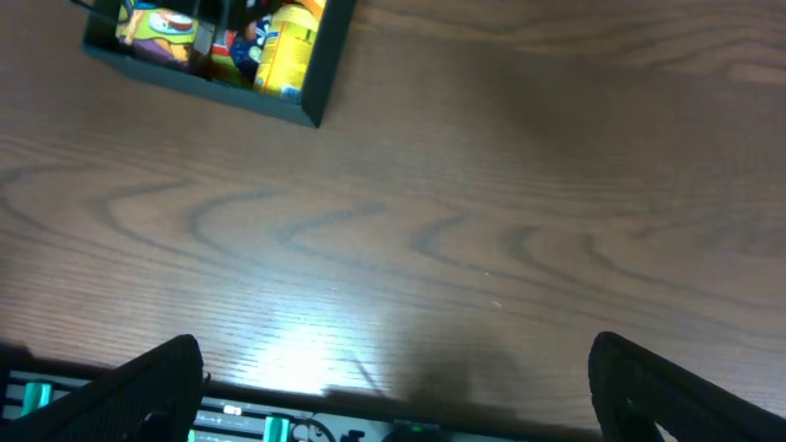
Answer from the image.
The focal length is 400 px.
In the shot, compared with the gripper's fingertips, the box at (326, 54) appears higher.
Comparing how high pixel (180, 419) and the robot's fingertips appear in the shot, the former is lower.
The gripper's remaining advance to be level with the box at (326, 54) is 33 cm.
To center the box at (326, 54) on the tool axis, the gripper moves 6 cm left and 6 cm up.
